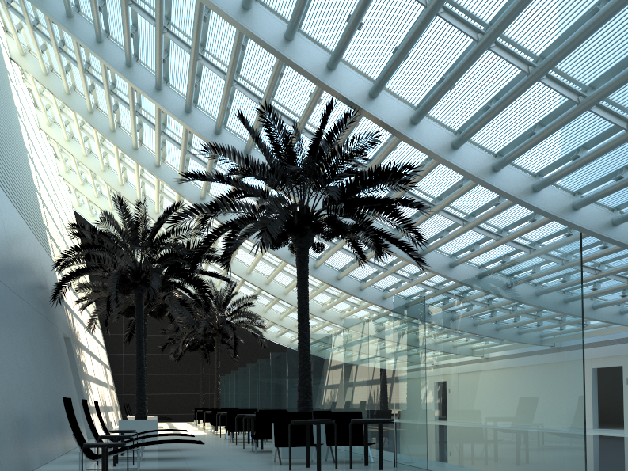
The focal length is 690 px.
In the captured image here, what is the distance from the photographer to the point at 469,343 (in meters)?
9.00

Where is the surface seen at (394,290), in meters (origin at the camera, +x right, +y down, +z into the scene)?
(2.90, 1.99, 25.04)

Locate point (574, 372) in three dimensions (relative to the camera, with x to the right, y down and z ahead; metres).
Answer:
(2.56, 1.33, 6.70)

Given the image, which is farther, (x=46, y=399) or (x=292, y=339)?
(x=292, y=339)

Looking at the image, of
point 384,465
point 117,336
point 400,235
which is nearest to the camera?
point 384,465

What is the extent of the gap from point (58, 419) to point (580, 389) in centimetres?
1165

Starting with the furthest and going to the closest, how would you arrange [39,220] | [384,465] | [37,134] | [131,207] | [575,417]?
[131,207], [37,134], [39,220], [384,465], [575,417]

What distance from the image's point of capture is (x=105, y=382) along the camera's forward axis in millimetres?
33330

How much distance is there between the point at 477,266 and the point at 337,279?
21.2 feet

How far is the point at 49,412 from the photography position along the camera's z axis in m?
13.5

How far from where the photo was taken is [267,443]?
1728 centimetres

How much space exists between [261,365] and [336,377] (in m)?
8.94

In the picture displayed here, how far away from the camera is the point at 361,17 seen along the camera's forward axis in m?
12.5

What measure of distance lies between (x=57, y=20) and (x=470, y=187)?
11.8 meters

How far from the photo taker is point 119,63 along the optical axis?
19745 millimetres

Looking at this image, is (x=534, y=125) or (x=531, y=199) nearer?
(x=534, y=125)

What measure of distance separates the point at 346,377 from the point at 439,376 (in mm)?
3391

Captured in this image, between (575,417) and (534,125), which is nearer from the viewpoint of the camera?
(575,417)

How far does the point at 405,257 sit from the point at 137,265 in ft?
24.9

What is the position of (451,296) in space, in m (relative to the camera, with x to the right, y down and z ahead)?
(1.90, 0.84, 9.68)

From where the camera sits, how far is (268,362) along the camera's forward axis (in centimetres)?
2397

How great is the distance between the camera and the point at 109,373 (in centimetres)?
3891

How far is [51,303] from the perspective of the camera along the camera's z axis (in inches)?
735
